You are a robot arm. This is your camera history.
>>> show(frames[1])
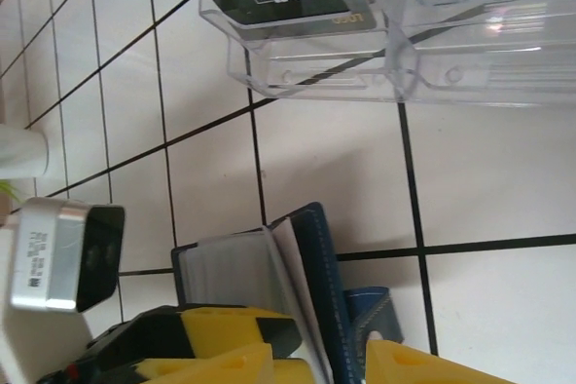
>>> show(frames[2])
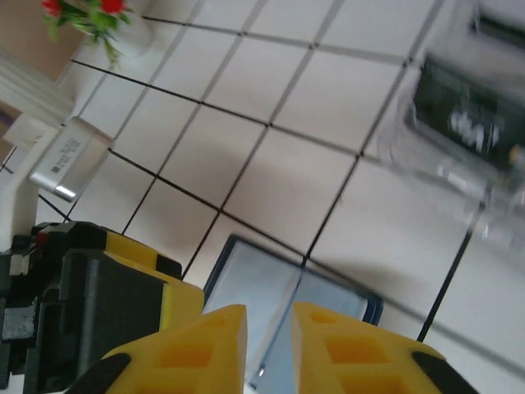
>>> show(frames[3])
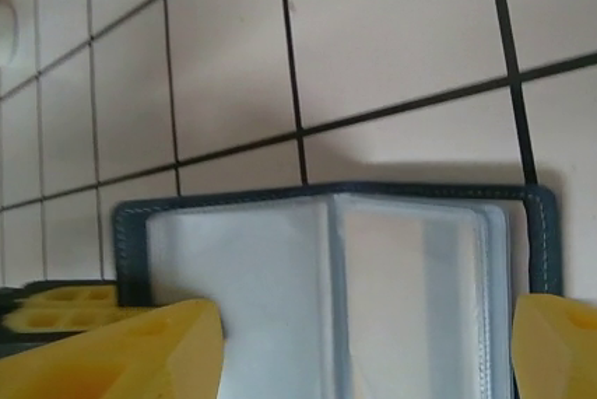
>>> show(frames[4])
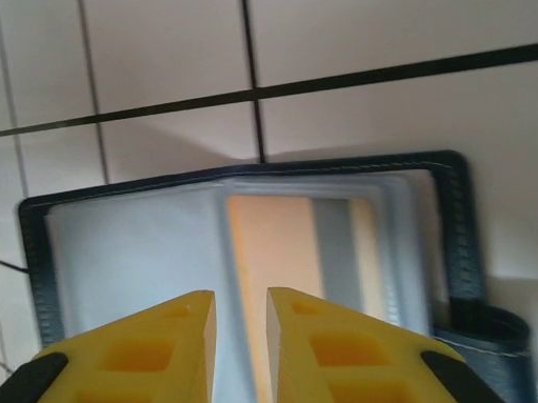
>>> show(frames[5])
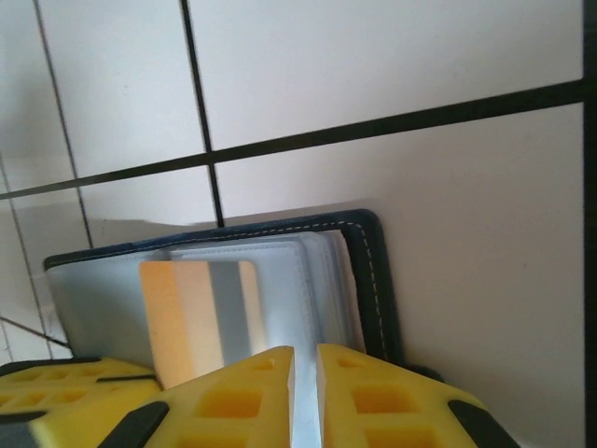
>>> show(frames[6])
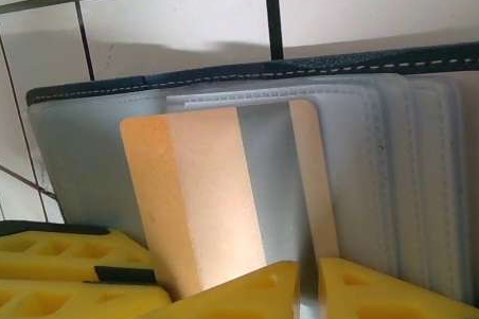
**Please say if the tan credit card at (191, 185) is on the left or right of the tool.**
left

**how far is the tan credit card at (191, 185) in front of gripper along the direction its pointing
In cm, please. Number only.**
1.6

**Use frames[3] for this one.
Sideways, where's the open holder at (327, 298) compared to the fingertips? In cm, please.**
left by 1.2

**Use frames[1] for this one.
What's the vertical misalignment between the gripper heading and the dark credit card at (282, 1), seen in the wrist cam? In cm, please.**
up by 8.3

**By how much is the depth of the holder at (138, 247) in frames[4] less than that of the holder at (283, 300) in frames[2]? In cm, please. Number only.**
8.1

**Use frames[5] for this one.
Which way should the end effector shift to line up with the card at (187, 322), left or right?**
left

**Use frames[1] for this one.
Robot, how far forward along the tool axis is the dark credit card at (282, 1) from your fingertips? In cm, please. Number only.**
13.0

